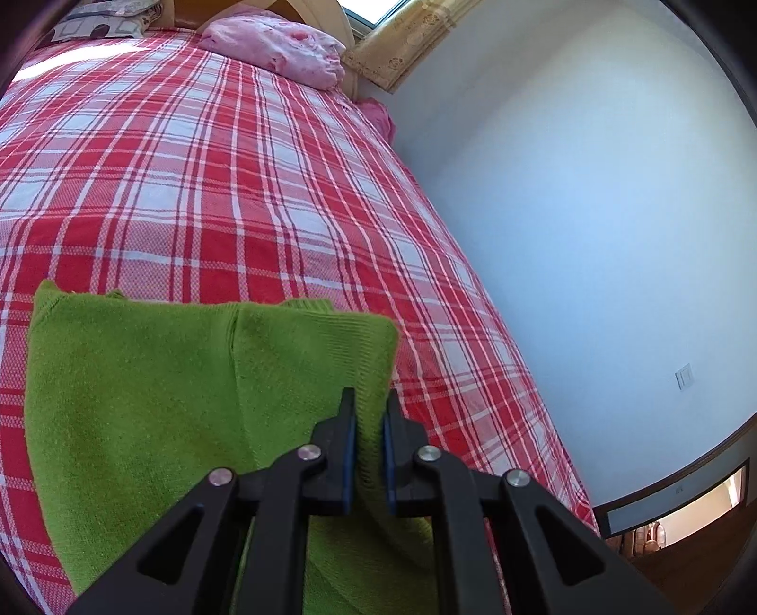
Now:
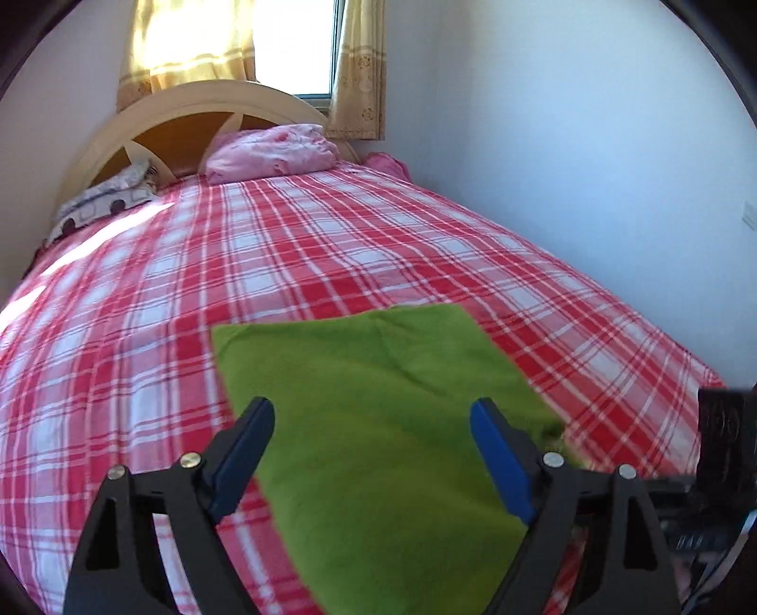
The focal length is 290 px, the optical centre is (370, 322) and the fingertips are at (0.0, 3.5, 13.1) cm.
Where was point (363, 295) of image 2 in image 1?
[278, 277]
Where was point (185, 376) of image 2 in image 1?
[16, 325]
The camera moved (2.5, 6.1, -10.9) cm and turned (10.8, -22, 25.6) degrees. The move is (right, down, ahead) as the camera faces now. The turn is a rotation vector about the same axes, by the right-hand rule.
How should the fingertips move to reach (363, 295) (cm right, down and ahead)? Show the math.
Match in image 1: (278, 277)
Lens distortion: small
Corrected for the turn = (278, 277) rotated by (-10.8, 22, -25.6) degrees = (391, 350)
Shift in y = 350 - 295 = 55 px
Pixels from centre = 350 - 322 = 28 px
Depth = (focal length · move down - pixels from centre · move ahead) / shift = (290 · 6.1 - 28 · (-10.9)) / 55 = (1769 - (-305.2)) / 55 = 2074.2 / 55 = 37.7 cm
Right of the camera = (x - centre x) · depth / focal length = (363 - 370) · 37.7 / 290 = -0.9 cm
Down from the camera = (y - centre y) · depth / focal length = (295 - 322) · 37.7 / 290 = -3.5 cm
From the fingertips = (right, down, depth) - fingertips = (-0.9, -3.5, 37.7) - (0.0, 3.5, 13.1) = (-0.9, -7.0, 24.6) cm
Would closing now pinch that exact spot? no
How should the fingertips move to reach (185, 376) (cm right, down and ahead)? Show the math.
Match in image 1: (16, 325)
Lens distortion: too large to triangulate
Estimated depth ≈ 25.1 cm
Right of the camera ≈ -18.9 cm
Down from the camera ≈ 5.5 cm
From the fingertips = (right, down, depth) - fingertips = (-18.9, 5.5, 25.1) - (0.0, 3.5, 13.1) = (-18.9, 2.0, 12.0) cm
Would closing now pinch that exact spot? no
